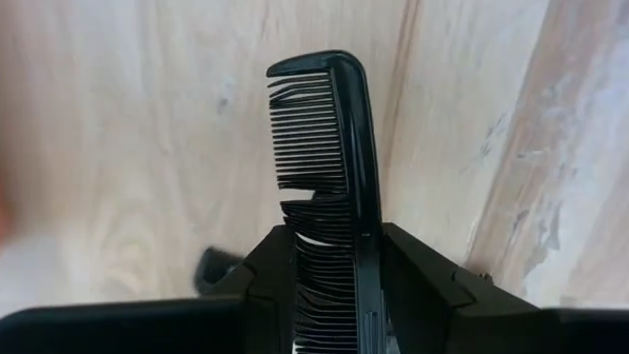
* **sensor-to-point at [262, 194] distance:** 149 millimeters
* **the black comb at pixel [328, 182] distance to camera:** 99 millimeters
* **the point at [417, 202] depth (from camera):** 148 millimeters
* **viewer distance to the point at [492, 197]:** 146 millimeters
